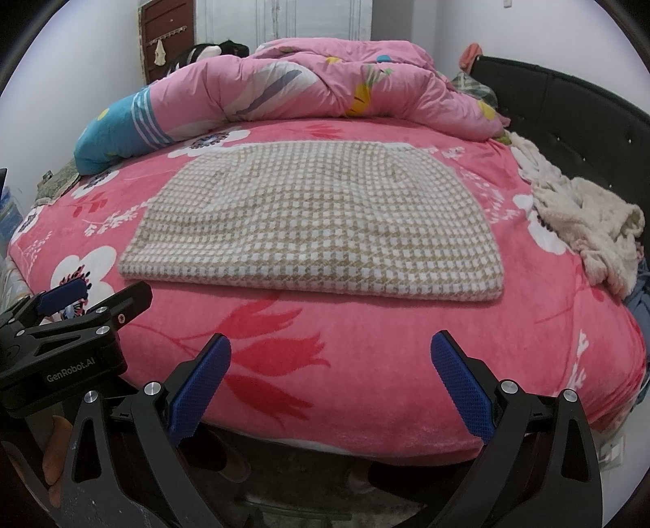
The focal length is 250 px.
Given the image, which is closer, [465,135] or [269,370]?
[269,370]

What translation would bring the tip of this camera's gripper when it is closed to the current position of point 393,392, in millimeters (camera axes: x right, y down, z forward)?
(49, 65, 51)

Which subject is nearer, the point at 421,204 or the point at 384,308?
the point at 384,308

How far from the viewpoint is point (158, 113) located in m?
0.508

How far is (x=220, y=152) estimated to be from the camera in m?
0.386

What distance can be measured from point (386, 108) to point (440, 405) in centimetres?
81.7

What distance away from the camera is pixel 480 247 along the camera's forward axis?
246mm

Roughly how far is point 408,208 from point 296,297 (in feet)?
0.532

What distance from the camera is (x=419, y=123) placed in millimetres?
700

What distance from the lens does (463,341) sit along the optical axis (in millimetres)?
204

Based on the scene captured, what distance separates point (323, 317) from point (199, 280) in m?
0.133

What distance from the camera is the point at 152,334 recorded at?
20.6 centimetres

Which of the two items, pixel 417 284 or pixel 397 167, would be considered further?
pixel 397 167

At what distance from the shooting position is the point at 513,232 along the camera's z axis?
12.52 inches

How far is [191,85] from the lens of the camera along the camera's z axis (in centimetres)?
51.0

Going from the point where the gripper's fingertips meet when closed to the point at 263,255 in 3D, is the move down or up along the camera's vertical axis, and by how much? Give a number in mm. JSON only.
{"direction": "up", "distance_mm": 48}

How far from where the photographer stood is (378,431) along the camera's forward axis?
0.167m

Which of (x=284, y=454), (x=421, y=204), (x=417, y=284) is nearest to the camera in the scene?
(x=417, y=284)

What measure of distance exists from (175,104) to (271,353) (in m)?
0.767

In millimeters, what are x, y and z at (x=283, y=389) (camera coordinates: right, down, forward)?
(-39, 100, 185)

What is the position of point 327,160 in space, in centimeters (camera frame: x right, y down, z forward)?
(-0.6, -14.6, 32.1)

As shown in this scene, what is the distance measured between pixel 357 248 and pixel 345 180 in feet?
0.385

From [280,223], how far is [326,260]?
0.067 metres

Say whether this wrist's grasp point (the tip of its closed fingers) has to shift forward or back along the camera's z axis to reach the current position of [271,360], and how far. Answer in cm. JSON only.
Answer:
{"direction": "forward", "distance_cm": 6.9}

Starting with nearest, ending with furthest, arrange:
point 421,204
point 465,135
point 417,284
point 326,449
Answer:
point 326,449, point 417,284, point 421,204, point 465,135

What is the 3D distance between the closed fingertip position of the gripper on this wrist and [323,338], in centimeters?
8.7

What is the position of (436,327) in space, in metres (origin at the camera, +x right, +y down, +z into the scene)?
(0.097, 0.056, 0.215)
